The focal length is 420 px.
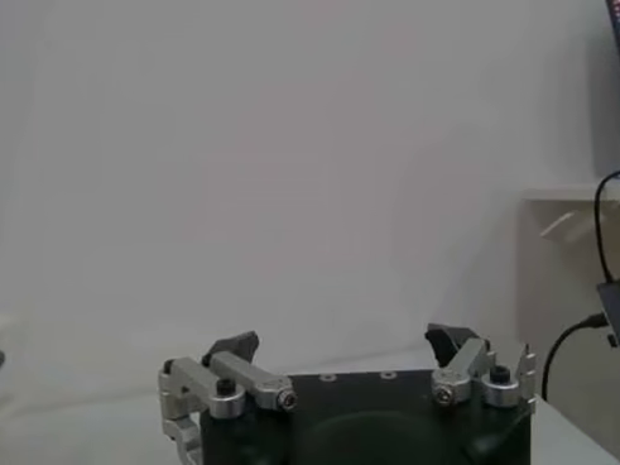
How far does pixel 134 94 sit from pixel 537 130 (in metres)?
0.583

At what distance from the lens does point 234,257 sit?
602mm

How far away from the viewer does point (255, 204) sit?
59.6 centimetres

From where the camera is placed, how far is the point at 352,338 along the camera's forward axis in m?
0.627

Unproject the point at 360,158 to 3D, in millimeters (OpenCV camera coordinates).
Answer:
(73, -106, 600)

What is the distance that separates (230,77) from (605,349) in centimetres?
64.7

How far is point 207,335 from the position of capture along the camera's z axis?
611 mm

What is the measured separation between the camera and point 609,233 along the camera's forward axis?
535mm

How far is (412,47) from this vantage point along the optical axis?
1.940 feet

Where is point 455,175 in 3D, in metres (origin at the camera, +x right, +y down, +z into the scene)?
(0.216, -0.085, 0.613)

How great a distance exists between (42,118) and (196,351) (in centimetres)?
38.5

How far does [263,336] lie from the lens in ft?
2.023

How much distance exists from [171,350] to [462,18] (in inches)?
25.19

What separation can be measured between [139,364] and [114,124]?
0.342 m

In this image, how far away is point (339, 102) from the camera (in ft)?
1.939

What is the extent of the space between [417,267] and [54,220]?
0.521 m

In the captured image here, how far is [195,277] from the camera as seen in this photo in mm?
602

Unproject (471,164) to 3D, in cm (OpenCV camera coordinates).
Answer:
(24.1, -10.0, 61.3)
